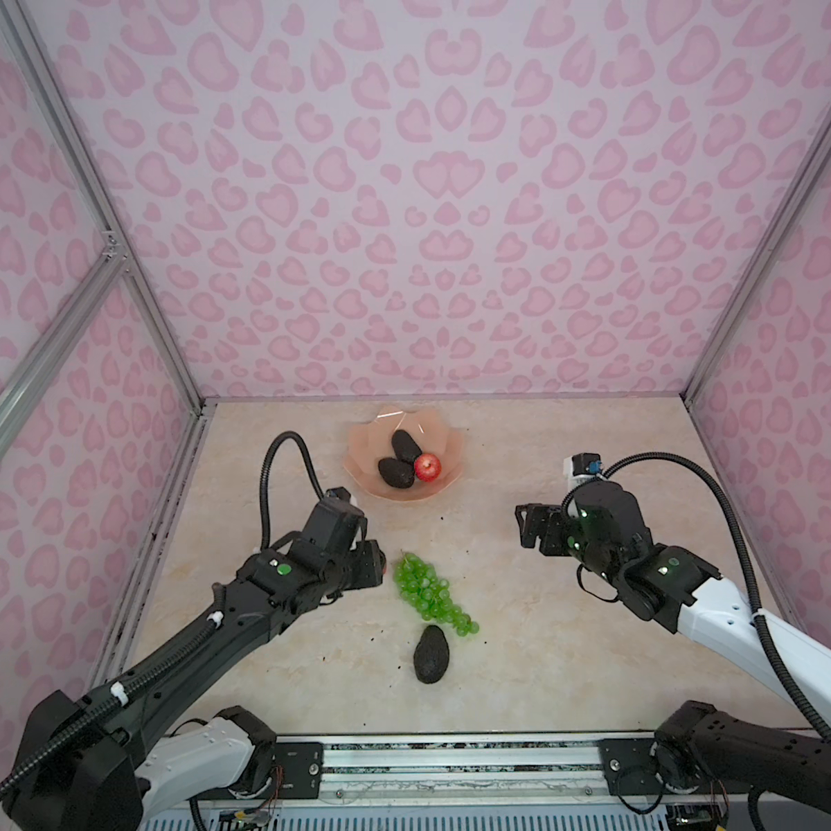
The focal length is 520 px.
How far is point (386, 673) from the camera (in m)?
0.84
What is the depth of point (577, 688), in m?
0.82
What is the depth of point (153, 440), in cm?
110.3
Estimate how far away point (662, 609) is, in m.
0.56
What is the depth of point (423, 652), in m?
0.81
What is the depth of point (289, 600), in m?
0.56
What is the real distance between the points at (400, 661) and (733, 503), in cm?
77.3
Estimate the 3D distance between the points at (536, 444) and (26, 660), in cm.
97.2
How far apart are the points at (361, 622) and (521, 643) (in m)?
0.27
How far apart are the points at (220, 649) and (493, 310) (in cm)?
83.4
